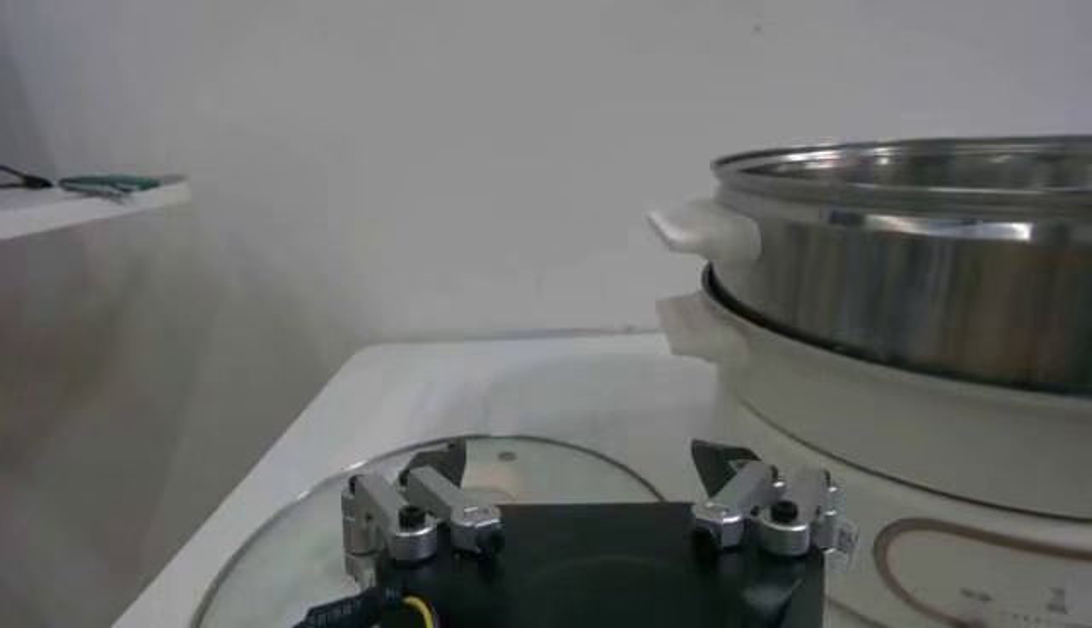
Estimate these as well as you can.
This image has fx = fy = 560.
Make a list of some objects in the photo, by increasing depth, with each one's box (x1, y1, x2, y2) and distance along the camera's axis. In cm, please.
1. stainless steel steamer pot: [650, 137, 1092, 396]; 20.2 cm
2. white electric cooker: [650, 138, 1092, 626]; 21.9 cm
3. glass pot lid: [191, 437, 662, 628]; 34.4 cm
4. white wall shelf: [0, 179, 191, 241]; 38.4 cm

